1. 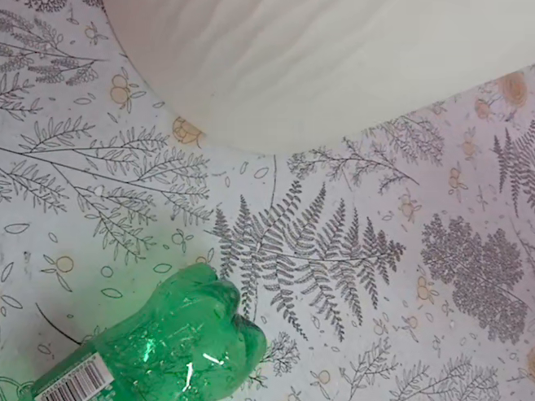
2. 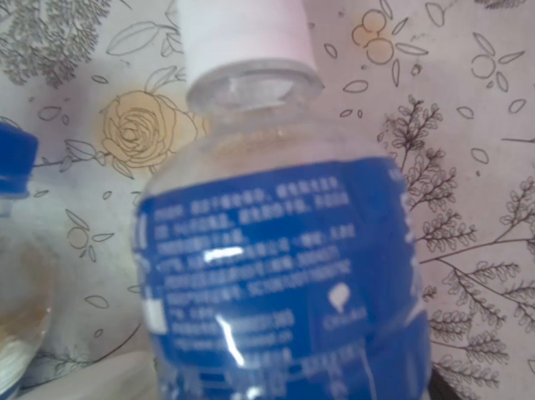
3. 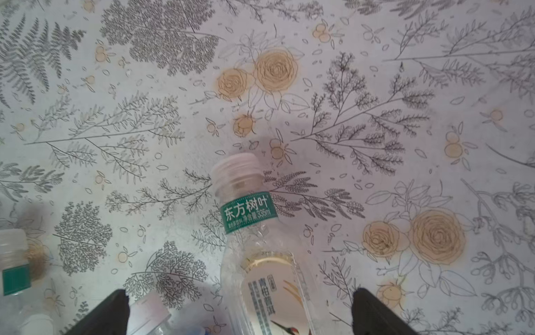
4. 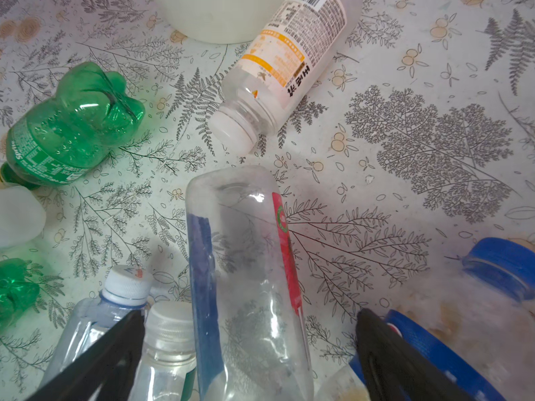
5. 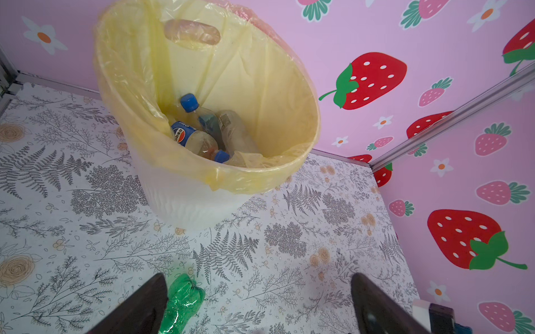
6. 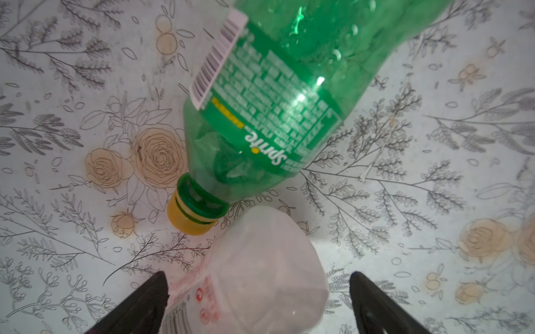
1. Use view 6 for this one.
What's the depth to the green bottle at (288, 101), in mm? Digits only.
59
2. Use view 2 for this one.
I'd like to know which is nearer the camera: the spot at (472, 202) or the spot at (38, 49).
spot at (472, 202)
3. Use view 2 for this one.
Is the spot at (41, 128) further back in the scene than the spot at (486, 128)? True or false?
True.
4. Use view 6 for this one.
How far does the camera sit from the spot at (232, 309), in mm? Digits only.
71
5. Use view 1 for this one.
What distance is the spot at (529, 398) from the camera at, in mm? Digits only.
454
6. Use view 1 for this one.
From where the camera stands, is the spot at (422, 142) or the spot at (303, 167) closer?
spot at (303, 167)
